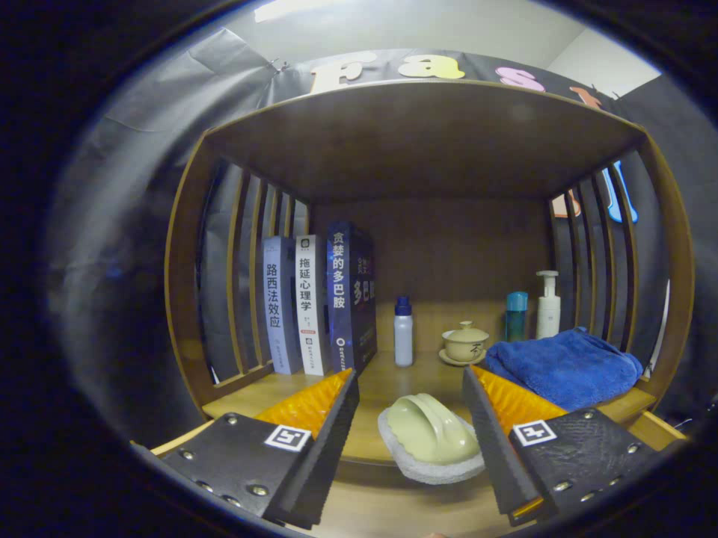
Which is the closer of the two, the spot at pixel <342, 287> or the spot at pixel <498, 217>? spot at pixel <342, 287>
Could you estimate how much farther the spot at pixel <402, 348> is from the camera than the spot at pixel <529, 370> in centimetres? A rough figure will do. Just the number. 18
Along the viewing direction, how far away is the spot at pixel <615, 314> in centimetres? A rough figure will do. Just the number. 19
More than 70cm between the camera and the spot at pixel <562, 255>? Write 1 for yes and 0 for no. 0
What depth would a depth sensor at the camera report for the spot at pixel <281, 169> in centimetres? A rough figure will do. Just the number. 37
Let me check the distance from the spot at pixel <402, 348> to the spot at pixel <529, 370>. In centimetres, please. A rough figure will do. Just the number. 21
